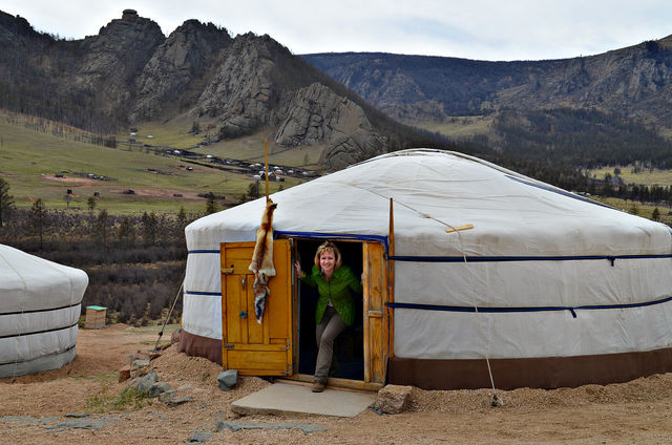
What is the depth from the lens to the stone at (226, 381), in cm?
593.4
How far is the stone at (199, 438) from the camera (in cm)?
463.3
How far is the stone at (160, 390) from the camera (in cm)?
622.5
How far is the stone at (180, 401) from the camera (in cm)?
578.5
